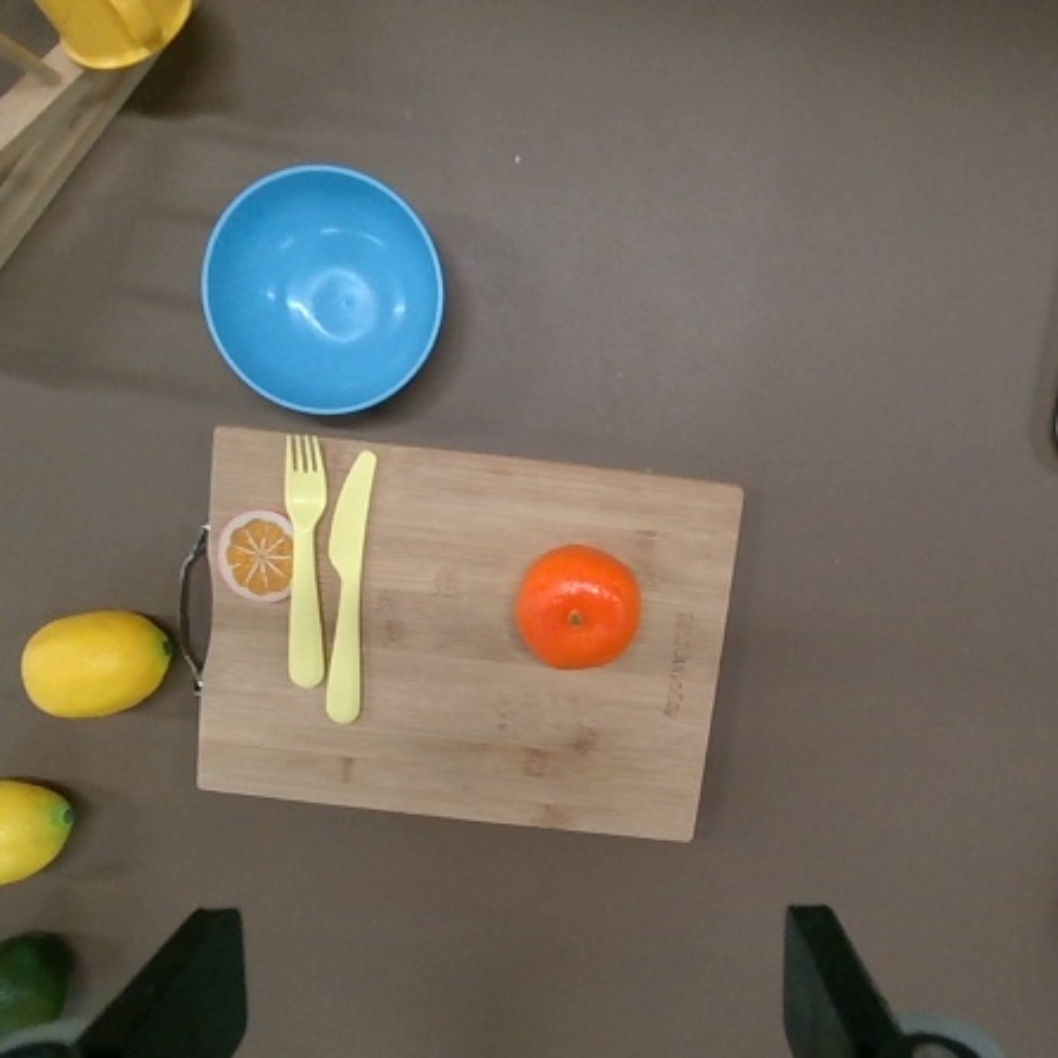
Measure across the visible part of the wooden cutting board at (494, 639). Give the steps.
Physical size ≈ 32.4 cm
Opposite edges: (211, 608), (717, 664)
Size in pixels = √((717 - 211)² + (664 - 608)²) = 509 px
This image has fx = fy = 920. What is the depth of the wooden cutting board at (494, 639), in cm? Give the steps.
Depth = focal length · physical size / size in pixels = 920 · 32.4 / 509 = 58.6 cm
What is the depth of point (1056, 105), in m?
0.551
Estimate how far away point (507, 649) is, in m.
0.588
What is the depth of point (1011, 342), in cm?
57.3
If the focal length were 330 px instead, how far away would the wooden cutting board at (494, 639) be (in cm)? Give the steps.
Depth = focal length · physical size / size in pixels = 330 · 32.4 / 509 = 21.0 cm
